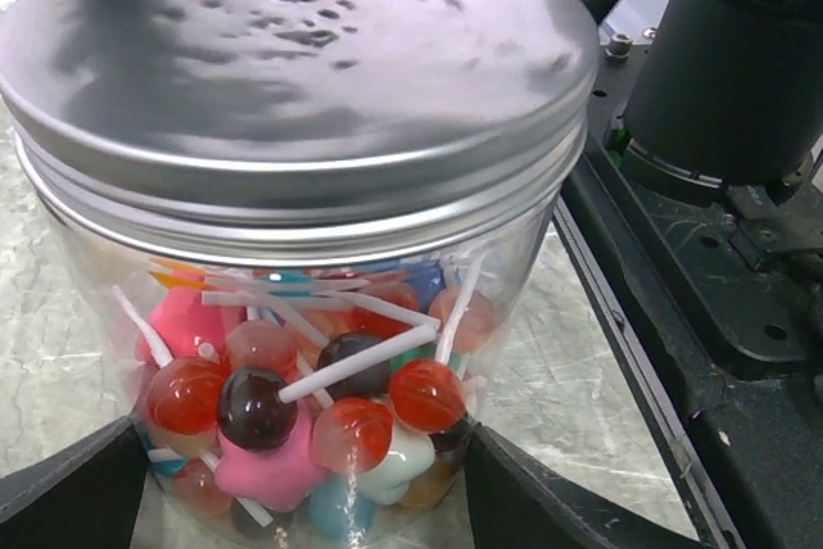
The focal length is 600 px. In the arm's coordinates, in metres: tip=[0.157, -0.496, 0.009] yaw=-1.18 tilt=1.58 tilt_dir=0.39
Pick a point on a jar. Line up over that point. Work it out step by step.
Jar: at (297, 190)
Spot straight below the gripper: (307, 437)
Gap right in the picture ≈ 0.003 m
Gap up in the picture ≈ -0.027 m (as if seen from straight overhead; perspective puts the point's pixel above the landing spot)
Picture right, in the arm's axes = (cos(yaw), sin(yaw)) = (cos(-1.18), sin(-1.18)) = (0.381, -0.925)
Picture up, in the arm's axes = (-sin(yaw), cos(yaw)) = (0.925, 0.381)
Move = gap right × picture right + gap up × picture up = 0.003 × (0.381, -0.925) + (-0.027) × (0.925, 0.381) = (-0.024, -0.013) m
Target = tip + move = (0.157, -0.496) + (-0.024, -0.013) = (0.133, -0.509) m
Length of the move = √((-0.024)² + (-0.013)²) = 0.027 m
Lined up before moving (within 0.02 m)? 0.027 ≥ 0.02, so no
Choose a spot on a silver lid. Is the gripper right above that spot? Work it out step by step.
Silver lid: at (202, 129)
Spot straight below the gripper: (307, 437)
Gap right in the picture ≈ -0.008 m
Gap up in the picture ≈ -0.020 m (as if seen from straight overhead; perspective puts the point's pixel above the landing spot)
Picture right, in the arm's axes = (cos(yaw), sin(yaw)) = (cos(-1.18), sin(-1.18)) = (0.381, -0.925)
Picture up, in the arm's axes = (-sin(yaw), cos(yaw)) = (0.925, 0.381)
Move = gap right × picture right + gap up × picture up = -0.008 × (0.381, -0.925) + (-0.020) × (0.925, 0.381) = (-0.022, 0.000) m
Target = tip + move = (0.157, -0.496) + (-0.022, 0.000) = (0.135, -0.496) m
Length of the move = √((-0.022)² + 0.000²) = 0.022 m
Lined up (within 0.02 m)? 0.022 ≥ 0.02, so no
